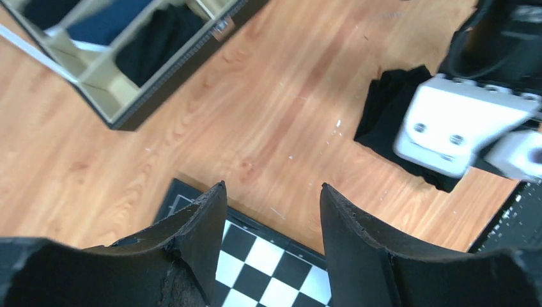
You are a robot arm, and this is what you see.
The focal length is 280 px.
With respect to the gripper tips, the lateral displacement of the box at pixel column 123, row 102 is 7.3in to the left.
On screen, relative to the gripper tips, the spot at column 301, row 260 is lower.
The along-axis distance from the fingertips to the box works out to 7.1in.
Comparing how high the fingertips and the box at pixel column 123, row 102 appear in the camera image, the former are lower.
